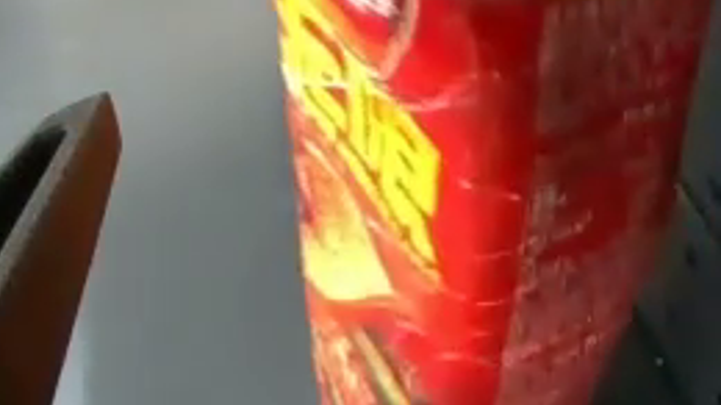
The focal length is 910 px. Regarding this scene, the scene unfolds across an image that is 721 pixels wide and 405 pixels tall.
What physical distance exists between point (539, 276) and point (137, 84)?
0.812 ft

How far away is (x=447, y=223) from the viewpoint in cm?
12.7

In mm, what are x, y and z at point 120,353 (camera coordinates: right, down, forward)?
(-69, 43, 269)

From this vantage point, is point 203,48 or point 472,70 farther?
point 203,48

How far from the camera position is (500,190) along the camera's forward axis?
0.394 feet

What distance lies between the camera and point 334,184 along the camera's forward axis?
0.442ft

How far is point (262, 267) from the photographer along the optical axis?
0.945 feet

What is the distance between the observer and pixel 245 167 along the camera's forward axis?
31.7 centimetres

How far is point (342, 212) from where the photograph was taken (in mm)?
137

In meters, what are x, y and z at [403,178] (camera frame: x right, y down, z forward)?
(0.006, -0.003, 0.123)

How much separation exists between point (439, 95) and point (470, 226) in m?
0.02

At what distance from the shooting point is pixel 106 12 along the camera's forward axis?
37.9cm

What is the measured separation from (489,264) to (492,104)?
0.100 feet

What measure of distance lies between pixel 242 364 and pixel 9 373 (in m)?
0.18

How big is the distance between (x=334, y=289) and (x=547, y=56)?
6.6 cm

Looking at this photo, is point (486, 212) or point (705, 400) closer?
point (486, 212)

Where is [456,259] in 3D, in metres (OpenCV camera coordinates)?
(0.014, 0.008, 0.131)

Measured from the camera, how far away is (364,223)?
135 millimetres

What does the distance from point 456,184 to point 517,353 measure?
0.04m

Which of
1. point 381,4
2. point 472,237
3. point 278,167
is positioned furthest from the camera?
point 278,167

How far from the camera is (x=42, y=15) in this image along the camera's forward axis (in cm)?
37.9

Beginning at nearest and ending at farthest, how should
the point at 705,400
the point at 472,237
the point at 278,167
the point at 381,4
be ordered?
the point at 381,4, the point at 472,237, the point at 705,400, the point at 278,167
